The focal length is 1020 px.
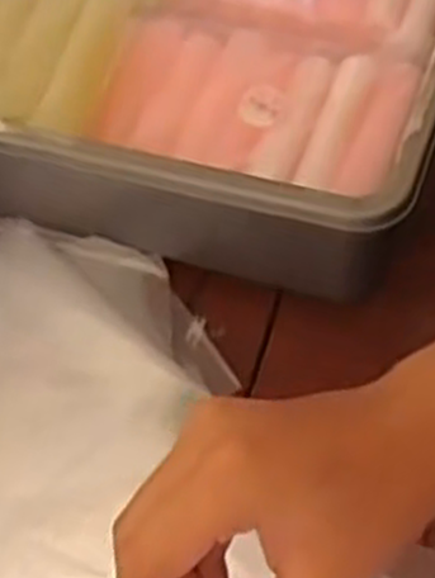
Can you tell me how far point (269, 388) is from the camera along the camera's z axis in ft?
1.869

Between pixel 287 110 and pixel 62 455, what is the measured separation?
21.3 centimetres

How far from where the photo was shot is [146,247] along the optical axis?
0.604m

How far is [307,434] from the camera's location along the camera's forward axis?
331 mm

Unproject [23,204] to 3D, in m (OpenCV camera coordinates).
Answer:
(-0.115, -0.051, 0.621)

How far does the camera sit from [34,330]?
58.2cm

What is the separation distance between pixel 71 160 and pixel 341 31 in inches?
6.97

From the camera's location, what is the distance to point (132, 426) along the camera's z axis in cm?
53.7

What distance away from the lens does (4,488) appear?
53.3 cm

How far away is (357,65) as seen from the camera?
0.558 metres

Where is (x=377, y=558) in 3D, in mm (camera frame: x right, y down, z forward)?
(51, 87, 327)

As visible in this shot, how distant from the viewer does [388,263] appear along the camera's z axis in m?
0.574

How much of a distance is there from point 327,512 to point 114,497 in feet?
0.703

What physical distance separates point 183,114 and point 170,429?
16.5cm

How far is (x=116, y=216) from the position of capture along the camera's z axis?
60.2 cm

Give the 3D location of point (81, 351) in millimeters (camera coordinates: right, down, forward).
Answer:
(-74, 34, 570)

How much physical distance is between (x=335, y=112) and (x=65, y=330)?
19.2 cm

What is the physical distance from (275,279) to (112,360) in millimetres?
102
